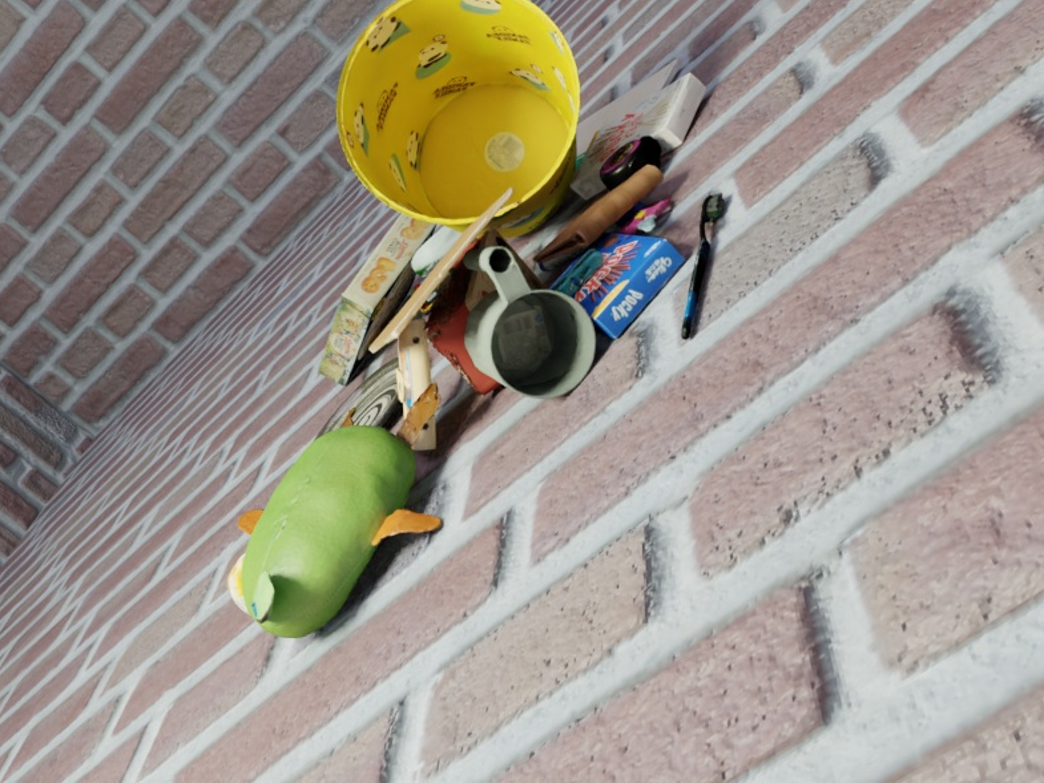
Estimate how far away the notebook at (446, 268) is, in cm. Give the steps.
Edges: (510, 188), (375, 350)
Physical span parallel to the image plane: about 17.7 cm
Span in pixels = sqrt((510 - 375)^2 + (350 - 188)^2) = 211 px
Focal length: about 1220 px
Distance from the camera = focal length * physical span / span in pixels = 1220 * 17.7 / 211 = 102.3 cm
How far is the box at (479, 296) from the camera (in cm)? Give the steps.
Edges: (529, 266), (449, 363)
Physical span parallel to the image plane: about 11.4 cm
Span in pixels = sqrt((529 - 449)^2 + (363 - 266)^2) = 126 px
Distance from the camera = focal length * physical span / span in pixels = 1220 * 11.4 / 126 = 110.4 cm
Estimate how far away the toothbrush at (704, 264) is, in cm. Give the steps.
Edges: (718, 193), (681, 338)
Physical span parallel to the image plane: about 11.0 cm
Span in pixels = sqrt((718 - 681)^2 + (338 - 193)^2) = 150 px
Distance from the camera = focal length * physical span / span in pixels = 1220 * 11.0 / 150 = 89.5 cm
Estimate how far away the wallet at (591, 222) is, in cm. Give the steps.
Edges: (541, 266), (659, 167)
Physical span parallel to the image plane: about 13.9 cm
Span in pixels = sqrt((659 - 541)^2 + (266 - 167)^2) = 154 px
Distance from the camera = focal length * physical span / span in pixels = 1220 * 13.9 / 154 = 110.1 cm
